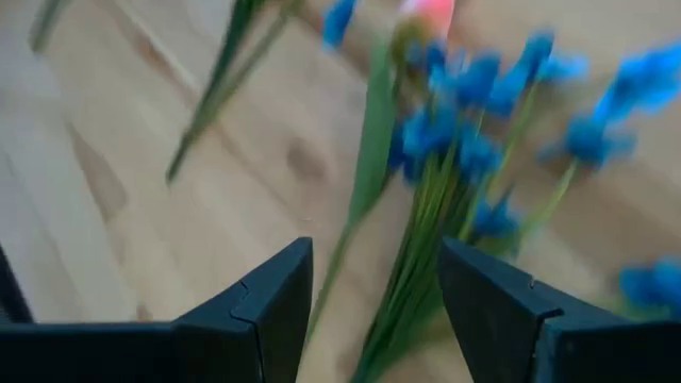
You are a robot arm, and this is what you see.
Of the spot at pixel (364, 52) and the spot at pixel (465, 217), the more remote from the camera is the spot at pixel (364, 52).
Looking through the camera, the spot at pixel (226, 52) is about 254 mm away.
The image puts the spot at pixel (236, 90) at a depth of 247 mm.
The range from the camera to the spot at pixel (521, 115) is 183 mm.
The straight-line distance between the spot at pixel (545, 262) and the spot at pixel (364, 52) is 159 mm.
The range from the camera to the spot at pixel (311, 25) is 234 mm.
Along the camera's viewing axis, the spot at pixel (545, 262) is 172 mm out.
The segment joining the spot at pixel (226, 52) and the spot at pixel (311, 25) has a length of 69 mm.
